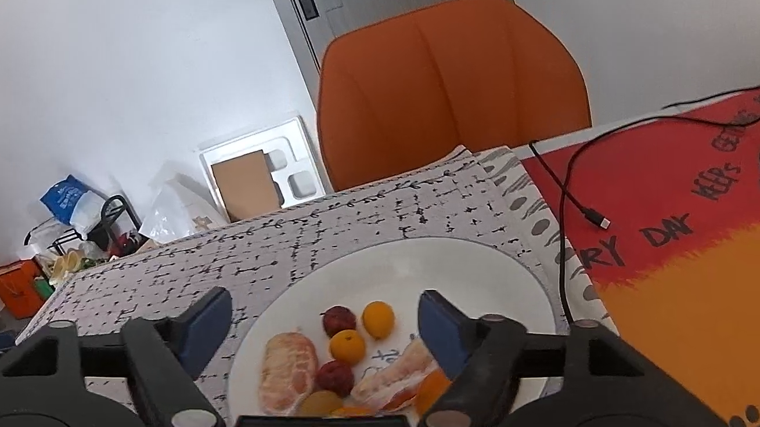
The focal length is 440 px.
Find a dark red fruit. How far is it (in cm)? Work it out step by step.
Position in the image: (337, 379)
Edges: (318, 370), (354, 384)
Apparent span = √((354 - 318)² + (384 - 370)²) = 39 px
Physical span ≈ 2.4 cm
Distance from the camera = focal length · physical span / apparent span = 440 · 2.4 / 39 = 27.1 cm
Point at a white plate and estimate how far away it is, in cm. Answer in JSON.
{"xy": [476, 277], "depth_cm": 28.1}
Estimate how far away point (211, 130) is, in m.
1.777
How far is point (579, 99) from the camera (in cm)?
62.8
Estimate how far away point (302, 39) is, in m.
1.583
